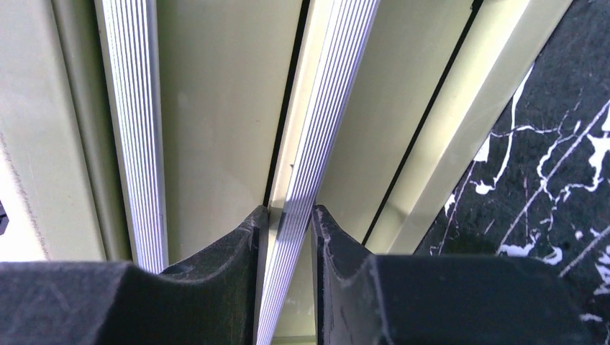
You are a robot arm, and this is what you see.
the spot at pixel (220,124) depth (from camera) (inches): 5
the spot at pixel (6,114) depth (from camera) (inches): 4
the spot at pixel (421,208) depth (from camera) (inches): 6
the spot at pixel (62,99) depth (from camera) (inches): 4
